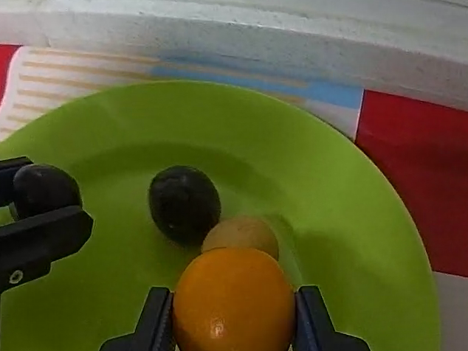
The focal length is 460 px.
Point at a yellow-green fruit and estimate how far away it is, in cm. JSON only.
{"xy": [241, 231], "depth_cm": 14.7}
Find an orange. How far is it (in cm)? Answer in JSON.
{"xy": [232, 297], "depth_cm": 10.2}
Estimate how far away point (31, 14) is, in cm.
23.8
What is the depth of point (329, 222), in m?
0.169
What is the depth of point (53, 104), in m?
0.235
